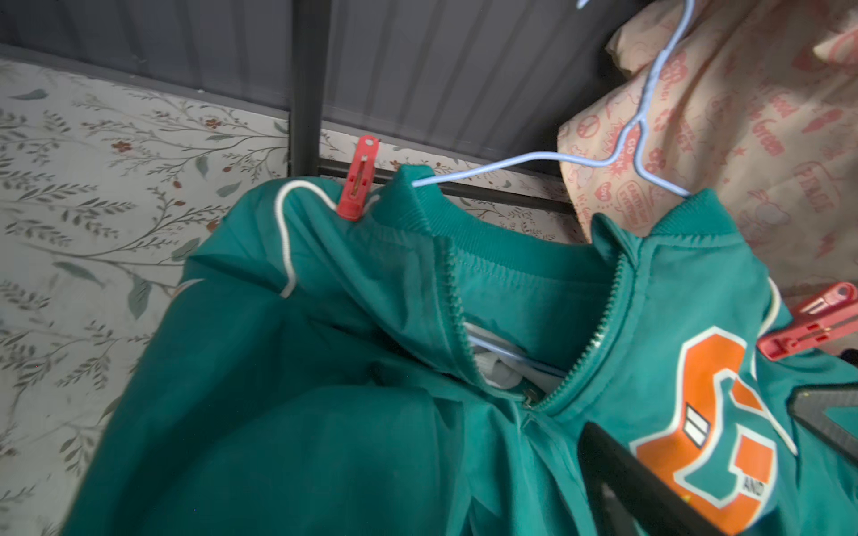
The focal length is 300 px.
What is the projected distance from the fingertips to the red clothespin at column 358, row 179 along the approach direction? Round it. About 12 centimeters.
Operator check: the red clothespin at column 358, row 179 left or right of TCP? Left.
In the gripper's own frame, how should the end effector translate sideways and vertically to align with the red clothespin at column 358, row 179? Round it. Left: 4 centimeters, up: 5 centimeters.
